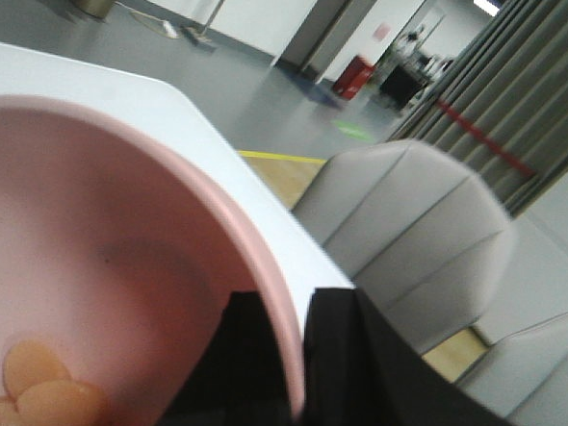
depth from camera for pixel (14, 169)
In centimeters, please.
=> 12.6 centimeters
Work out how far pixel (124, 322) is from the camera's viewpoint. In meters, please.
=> 0.155 meters
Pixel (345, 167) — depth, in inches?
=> 43.5 inches
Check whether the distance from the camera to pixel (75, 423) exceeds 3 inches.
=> yes
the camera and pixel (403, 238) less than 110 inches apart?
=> yes
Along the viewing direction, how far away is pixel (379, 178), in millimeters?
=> 1138 millimeters
